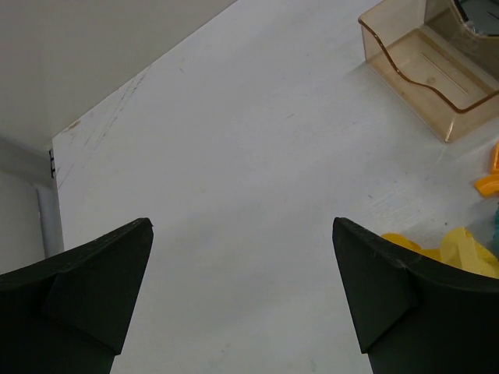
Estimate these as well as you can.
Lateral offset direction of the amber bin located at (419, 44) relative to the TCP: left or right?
Right, judging by the image.
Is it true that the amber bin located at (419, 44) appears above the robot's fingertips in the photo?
Yes.
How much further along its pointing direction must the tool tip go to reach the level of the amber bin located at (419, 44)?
Approx. 11.2 inches.
